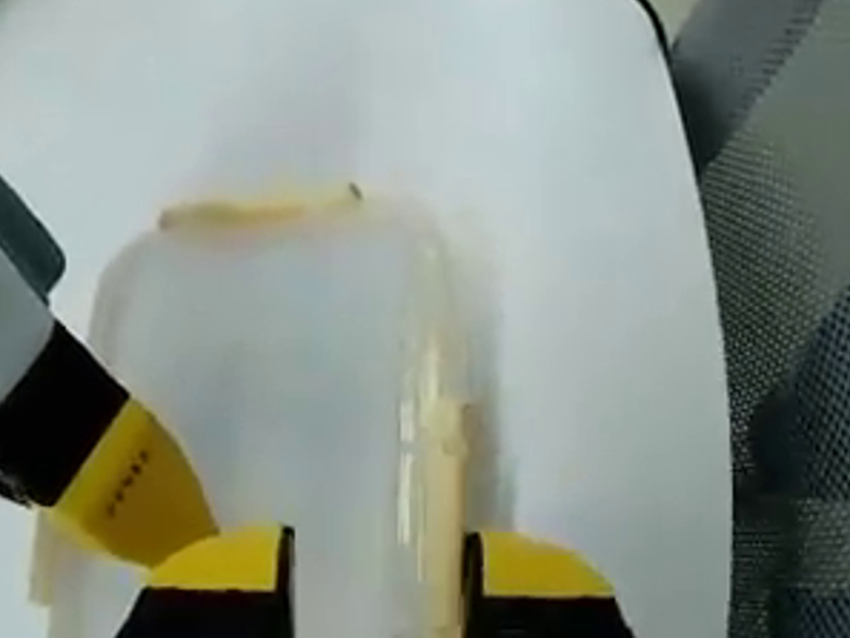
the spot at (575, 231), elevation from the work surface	0.0 in.
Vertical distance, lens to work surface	7.8 in.
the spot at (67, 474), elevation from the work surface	4.8 in.
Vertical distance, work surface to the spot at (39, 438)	5.1 in.
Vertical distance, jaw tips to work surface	2.8 in.
